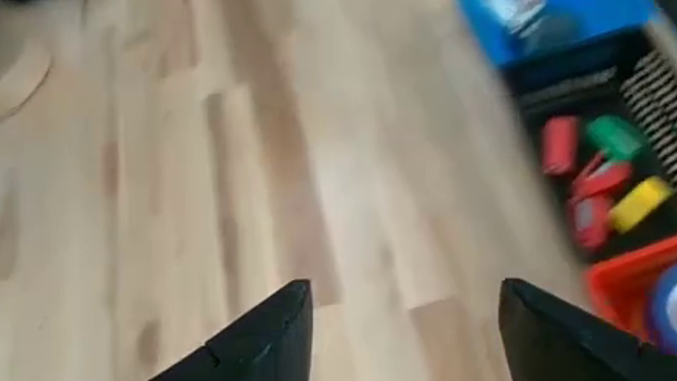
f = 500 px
How far does the camera sit from the spot at pixel (169, 67) (cm)? Roughly is fine. Just the number.
=> 52
How far does the camera sit from the spot at pixel (177, 99) (cm)? Roughly is fine. Just the number.
=> 50
How far does the camera sit from the spot at pixel (440, 135) (cm)? Roughly is fine. Just the number.
=> 42
